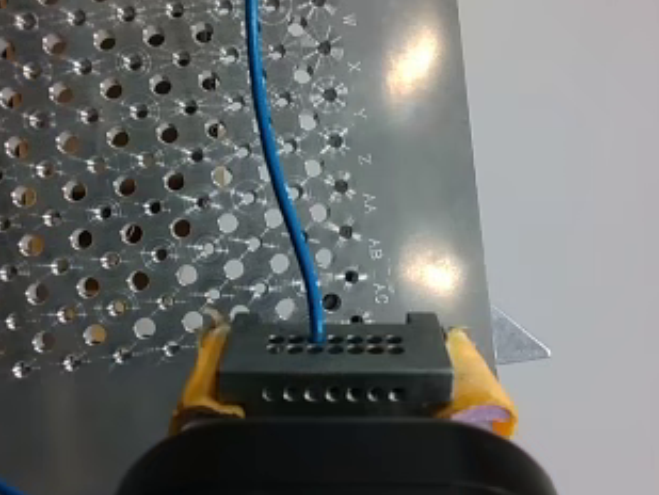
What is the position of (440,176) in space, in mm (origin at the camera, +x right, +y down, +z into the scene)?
(50, -32, 288)

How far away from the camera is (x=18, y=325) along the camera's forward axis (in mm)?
262

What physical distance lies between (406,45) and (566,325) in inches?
6.04

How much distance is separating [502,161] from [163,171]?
0.156 meters

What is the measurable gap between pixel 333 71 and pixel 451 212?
81 mm

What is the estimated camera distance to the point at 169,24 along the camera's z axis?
27.1 centimetres

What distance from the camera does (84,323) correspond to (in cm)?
26.6

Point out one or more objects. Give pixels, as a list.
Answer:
- connector [333,361]

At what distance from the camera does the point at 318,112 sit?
0.918ft

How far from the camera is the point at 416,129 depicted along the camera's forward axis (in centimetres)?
28.6

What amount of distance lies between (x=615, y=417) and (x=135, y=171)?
256 millimetres

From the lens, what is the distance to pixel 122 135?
27.2 cm

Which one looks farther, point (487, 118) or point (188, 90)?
point (487, 118)

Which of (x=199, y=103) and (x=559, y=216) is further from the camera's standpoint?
(x=559, y=216)

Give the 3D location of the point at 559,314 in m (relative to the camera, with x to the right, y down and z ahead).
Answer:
(0.112, 0.033, 0.314)

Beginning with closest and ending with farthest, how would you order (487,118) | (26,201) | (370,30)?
(26,201) → (370,30) → (487,118)

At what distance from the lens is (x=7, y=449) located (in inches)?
10.27

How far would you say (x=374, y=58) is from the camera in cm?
28.4
